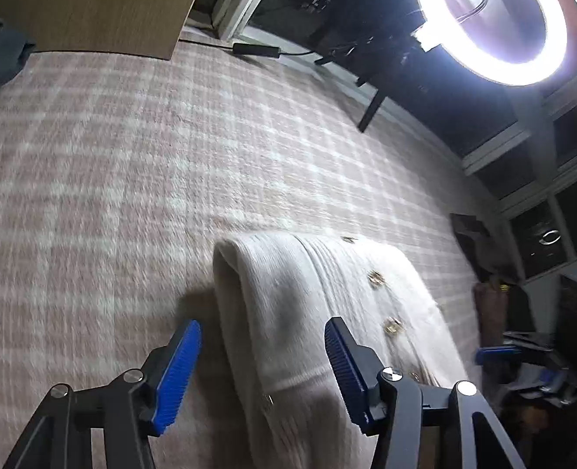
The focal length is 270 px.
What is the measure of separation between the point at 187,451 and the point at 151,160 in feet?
0.823

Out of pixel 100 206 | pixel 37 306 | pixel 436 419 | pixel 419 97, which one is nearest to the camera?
pixel 436 419

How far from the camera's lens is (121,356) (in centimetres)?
14.7

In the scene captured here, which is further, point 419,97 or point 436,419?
point 419,97

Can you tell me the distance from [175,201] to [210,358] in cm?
13.5

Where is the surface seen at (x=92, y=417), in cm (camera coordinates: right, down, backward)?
(-5.6, 5.4, -4.8)

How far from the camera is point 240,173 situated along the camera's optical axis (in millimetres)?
268

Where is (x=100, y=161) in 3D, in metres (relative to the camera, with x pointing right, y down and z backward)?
(-0.165, -0.068, -0.190)

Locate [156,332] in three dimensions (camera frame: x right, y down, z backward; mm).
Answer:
(-95, 71, -168)

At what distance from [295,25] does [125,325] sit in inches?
21.81

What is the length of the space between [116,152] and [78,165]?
0.038 metres

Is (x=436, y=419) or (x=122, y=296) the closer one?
(x=436, y=419)

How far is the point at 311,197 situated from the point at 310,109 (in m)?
0.179

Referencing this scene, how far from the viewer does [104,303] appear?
155mm

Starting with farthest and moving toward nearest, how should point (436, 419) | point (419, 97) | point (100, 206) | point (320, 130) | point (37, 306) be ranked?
1. point (419, 97)
2. point (320, 130)
3. point (100, 206)
4. point (37, 306)
5. point (436, 419)

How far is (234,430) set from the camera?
0.166m

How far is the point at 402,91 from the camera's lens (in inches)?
21.92

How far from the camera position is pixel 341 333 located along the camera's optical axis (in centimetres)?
10.2

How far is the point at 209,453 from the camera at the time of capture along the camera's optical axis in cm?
14.7

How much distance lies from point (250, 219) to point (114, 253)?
0.127m

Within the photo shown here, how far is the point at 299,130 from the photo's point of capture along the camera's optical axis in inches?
13.98

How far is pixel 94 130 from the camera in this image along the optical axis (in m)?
0.196

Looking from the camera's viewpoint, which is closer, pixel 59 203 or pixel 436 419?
pixel 436 419
